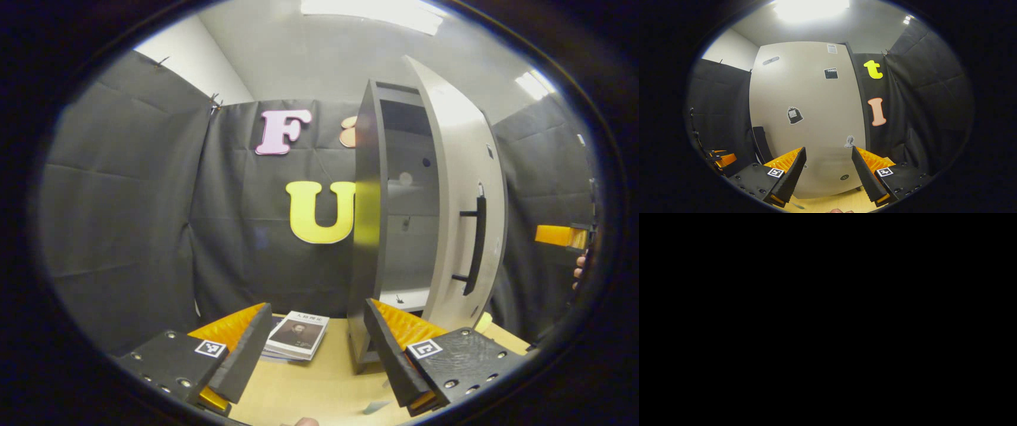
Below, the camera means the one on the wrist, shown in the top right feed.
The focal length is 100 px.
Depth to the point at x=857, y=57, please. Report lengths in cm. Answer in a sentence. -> In this image, the depth of the point at x=857, y=57 is roughly 95.9 centimeters.
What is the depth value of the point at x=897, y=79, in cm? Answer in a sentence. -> Seen from the camera, the point at x=897, y=79 lies at a depth of 81.7 centimeters.
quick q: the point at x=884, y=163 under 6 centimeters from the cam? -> No
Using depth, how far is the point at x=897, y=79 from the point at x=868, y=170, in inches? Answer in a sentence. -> The actual distance between the point at x=897, y=79 and the point at x=868, y=170 is close to 45.0 inches.
